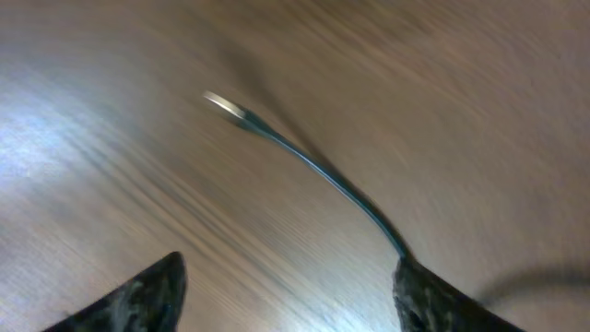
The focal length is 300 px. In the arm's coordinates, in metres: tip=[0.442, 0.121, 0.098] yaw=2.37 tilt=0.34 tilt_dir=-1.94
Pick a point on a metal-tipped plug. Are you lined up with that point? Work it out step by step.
Metal-tipped plug: at (234, 110)
Where the gripper would land: (314, 198)
Error right in the image ≈ -0.055 m
Error up in the image ≈ 0.058 m
Image right, in the arm's axes = (cos(yaw), sin(yaw)) = (cos(2.37), sin(2.37)) = (-0.717, 0.697)
Image up, in the arm's axes = (-sin(yaw), cos(yaw)) = (-0.697, -0.717)
Move = error right * image right + error up * image up = -0.055 * (-0.717, 0.697) + 0.058 * (-0.697, -0.717) = (-0.001, -0.080) m
Goal = tip + move = (0.442, 0.121) + (-0.001, -0.080) = (0.441, 0.041) m
Length of the move = sqrt((-0.001)^2 + (-0.080)^2) = 0.080 m
Lined up (within 0.02 m)? 0.080 >= 0.02, so no
